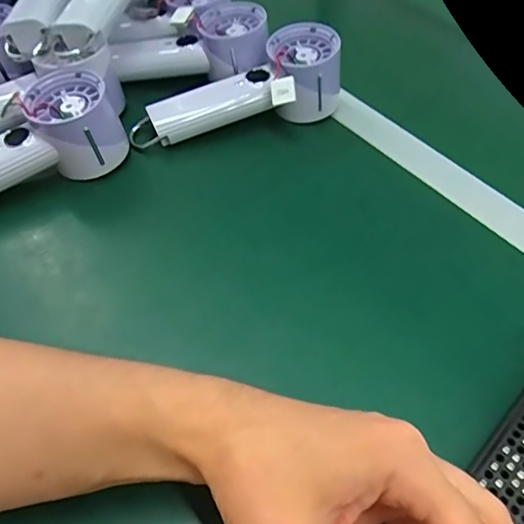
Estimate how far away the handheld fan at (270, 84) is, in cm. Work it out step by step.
Endpoints: (132, 128), (340, 95)
Actual span ~ 18.2 cm
Span in pixels = sqrt((340 - 132)**2 + (128 - 95)**2) = 211 px
Focal length ~ 500 px
Depth = focal length * actual span / span in pixels = 500 * 18.2 / 211 = 43.1 cm
